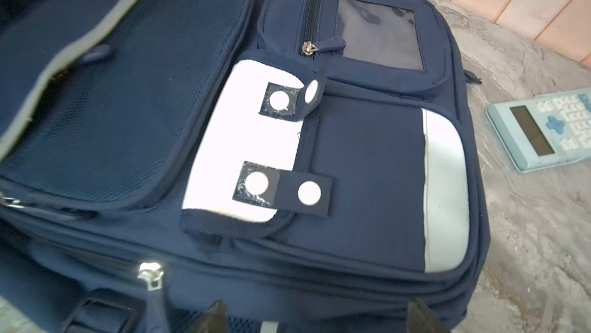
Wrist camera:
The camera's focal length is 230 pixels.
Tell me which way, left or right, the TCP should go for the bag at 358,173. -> right
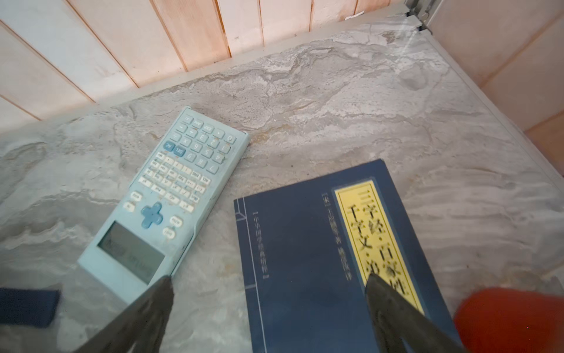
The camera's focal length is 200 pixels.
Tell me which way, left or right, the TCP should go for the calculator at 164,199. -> left
